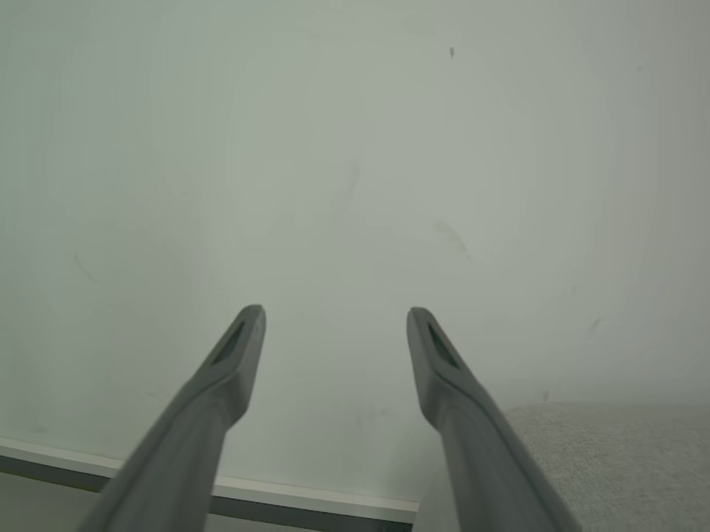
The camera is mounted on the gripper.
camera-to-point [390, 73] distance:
31.2 cm
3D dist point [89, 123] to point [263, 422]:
38.3 cm
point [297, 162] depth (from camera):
34.0 cm
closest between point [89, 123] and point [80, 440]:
Point [89, 123]
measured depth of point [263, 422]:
44.2 cm
